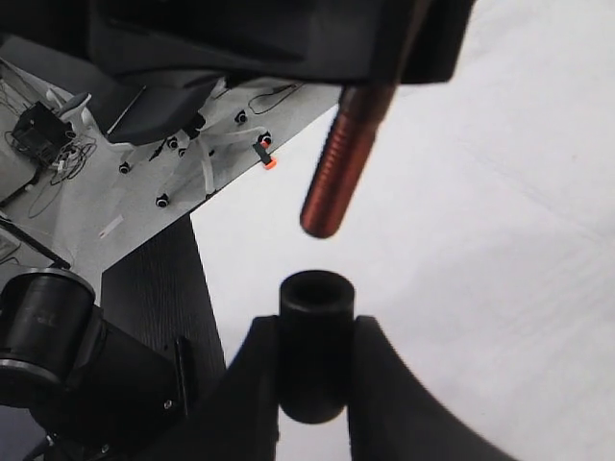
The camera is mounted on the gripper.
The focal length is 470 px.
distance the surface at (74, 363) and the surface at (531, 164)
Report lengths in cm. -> Just about 38.9 cm.
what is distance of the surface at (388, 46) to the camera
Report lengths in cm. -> Around 7.9 cm.
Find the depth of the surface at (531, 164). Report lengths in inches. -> Somewhere near 15.5 in.
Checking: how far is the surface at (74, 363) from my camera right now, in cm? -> The surface at (74, 363) sits about 35.3 cm away.
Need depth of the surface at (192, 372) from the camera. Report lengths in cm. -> About 43.9 cm.
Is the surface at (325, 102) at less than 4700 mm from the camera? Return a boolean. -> True
